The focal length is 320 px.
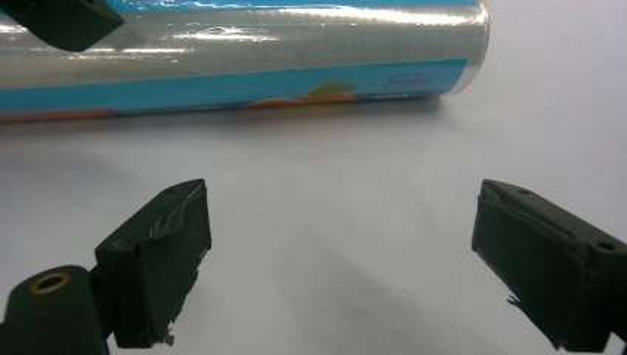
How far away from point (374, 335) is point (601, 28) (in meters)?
0.341

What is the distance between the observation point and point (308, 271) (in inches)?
5.23

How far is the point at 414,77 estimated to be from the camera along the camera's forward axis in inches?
6.50

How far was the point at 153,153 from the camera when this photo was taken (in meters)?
0.158

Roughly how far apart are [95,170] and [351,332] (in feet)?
0.441

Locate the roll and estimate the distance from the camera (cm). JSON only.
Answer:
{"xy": [243, 59], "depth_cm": 14.4}

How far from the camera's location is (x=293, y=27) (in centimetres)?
14.2

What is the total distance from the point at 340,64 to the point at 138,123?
10.9cm

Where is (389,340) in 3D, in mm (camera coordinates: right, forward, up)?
(29, 121, -62)

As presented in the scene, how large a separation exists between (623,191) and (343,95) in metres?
0.164

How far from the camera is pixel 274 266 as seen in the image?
132 mm

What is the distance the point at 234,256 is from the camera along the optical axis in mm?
133

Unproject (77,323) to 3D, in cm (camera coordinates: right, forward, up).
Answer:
(-3.7, 5.0, -2.3)

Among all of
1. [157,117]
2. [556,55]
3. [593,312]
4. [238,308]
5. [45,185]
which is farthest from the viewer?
[556,55]

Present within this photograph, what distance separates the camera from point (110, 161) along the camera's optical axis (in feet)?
0.501

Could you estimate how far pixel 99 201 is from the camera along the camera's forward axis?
0.141m

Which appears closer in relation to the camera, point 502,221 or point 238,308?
point 502,221

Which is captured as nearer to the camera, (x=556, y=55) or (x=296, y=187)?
(x=296, y=187)
